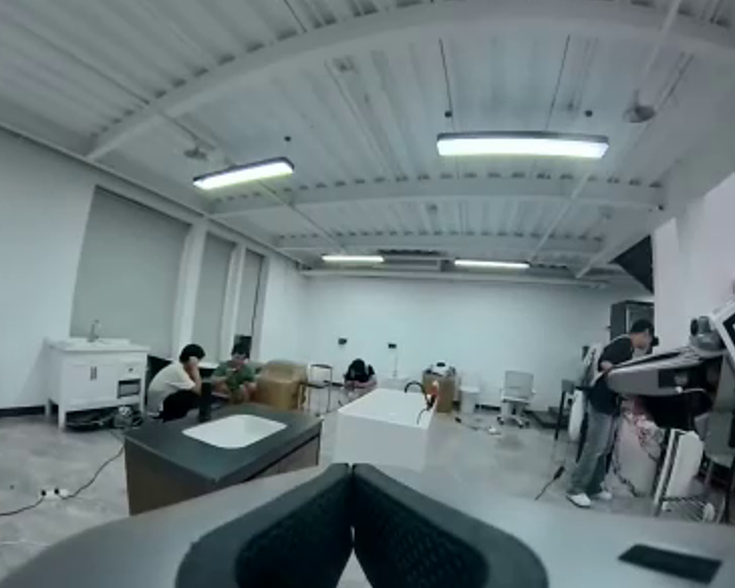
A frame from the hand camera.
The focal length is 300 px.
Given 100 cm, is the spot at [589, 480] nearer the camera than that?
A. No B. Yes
A.
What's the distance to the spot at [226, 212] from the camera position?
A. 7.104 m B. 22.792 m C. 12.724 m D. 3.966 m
D.
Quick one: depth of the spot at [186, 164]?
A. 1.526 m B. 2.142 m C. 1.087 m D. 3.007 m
D.
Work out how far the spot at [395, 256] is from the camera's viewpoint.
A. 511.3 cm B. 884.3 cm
A.
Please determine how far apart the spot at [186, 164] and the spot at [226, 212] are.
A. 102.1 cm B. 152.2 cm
A.
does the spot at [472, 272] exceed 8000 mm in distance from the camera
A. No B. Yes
A.
